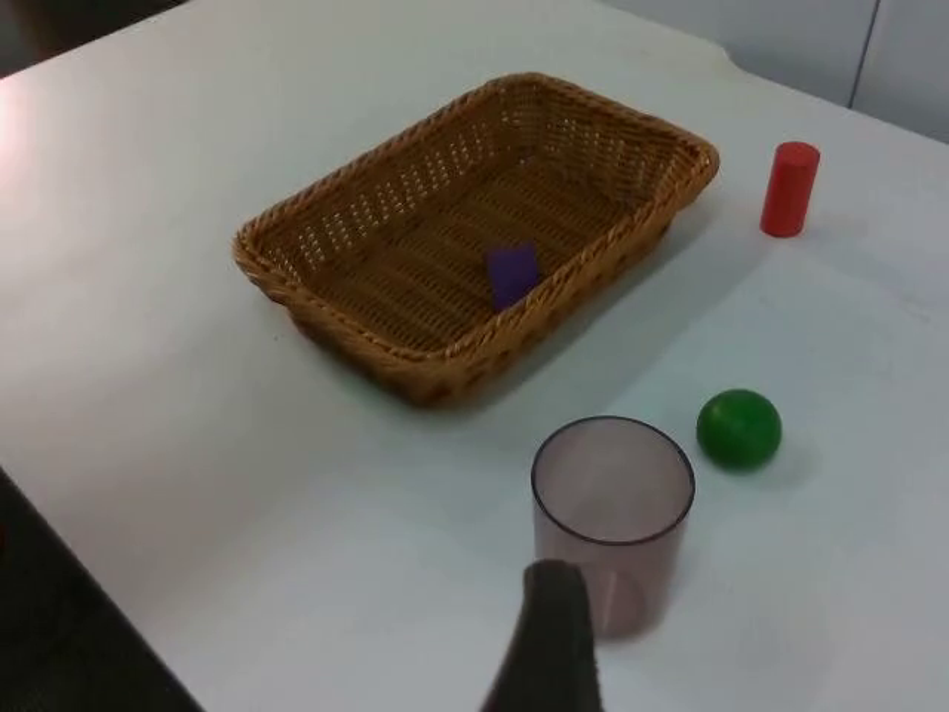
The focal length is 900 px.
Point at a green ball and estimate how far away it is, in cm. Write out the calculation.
Pixel: (739, 423)
Edges: (697, 429), (780, 429)
Size in pixels = 780 - 697 = 83 px
Real size ≈ 4.3 cm
Depth = focal length * real size / size in pixels = 900 * 4.3 / 83 = 46.6 cm
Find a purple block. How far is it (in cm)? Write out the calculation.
Pixel: (512, 266)
Edges: (489, 281), (539, 273)
Size in pixels = sqrt((539 - 489)^2 + (281 - 273)^2) = 51 px
Real size ≈ 3.3 cm
Depth = focal length * real size / size in pixels = 900 * 3.3 / 51 = 58.2 cm
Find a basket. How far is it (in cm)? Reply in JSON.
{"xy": [531, 159], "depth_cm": 72.1}
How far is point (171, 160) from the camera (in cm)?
75.1
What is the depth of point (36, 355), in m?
0.591
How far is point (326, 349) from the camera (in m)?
0.585
